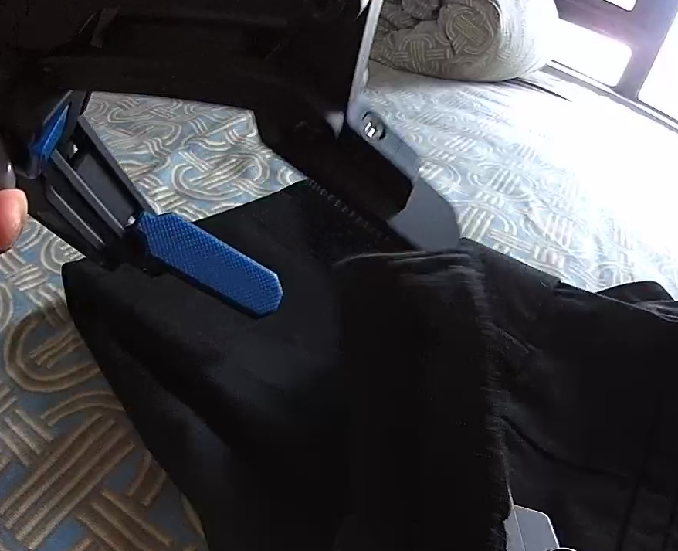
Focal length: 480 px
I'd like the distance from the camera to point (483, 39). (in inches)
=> 29 in
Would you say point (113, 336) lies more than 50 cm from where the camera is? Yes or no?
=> no
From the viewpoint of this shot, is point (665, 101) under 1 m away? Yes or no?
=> no
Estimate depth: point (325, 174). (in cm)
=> 13 cm
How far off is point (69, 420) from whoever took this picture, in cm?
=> 18 cm
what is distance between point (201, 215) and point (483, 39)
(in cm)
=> 63 cm
